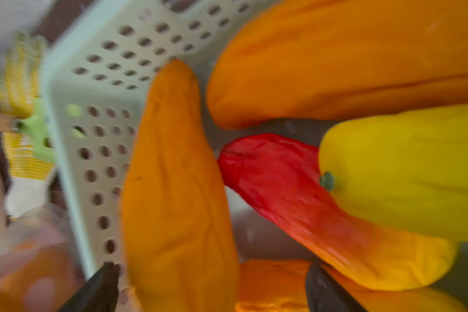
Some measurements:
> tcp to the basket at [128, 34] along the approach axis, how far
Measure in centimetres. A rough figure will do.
Looks like 9 cm.
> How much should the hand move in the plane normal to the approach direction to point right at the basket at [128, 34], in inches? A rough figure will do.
Move 2 in left and 3 in up.
